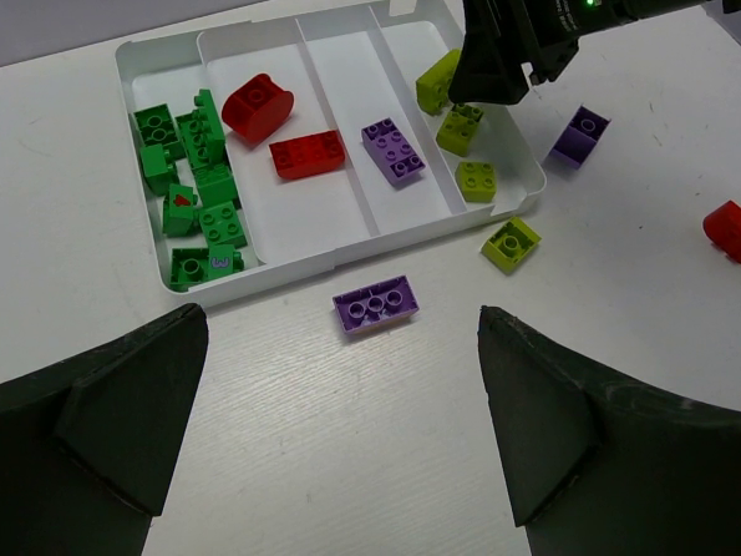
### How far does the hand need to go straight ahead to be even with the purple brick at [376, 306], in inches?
5.7 in

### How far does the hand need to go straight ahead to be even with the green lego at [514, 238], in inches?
8.0 in

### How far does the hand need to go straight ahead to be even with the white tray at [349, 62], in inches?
16.1 in

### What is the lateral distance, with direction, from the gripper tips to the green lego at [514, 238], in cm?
14.1 cm right

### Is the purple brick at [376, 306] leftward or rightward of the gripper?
right

